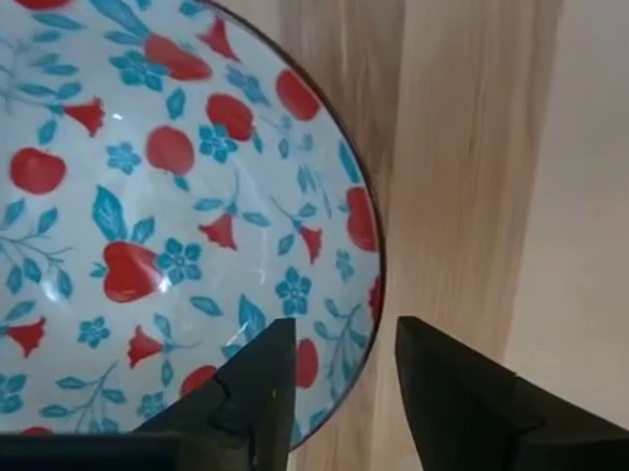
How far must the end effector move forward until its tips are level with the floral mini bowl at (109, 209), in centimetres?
4.3cm.
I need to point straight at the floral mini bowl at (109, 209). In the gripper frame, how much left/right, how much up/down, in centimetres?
Left by 7.1cm, then up by 2.1cm.
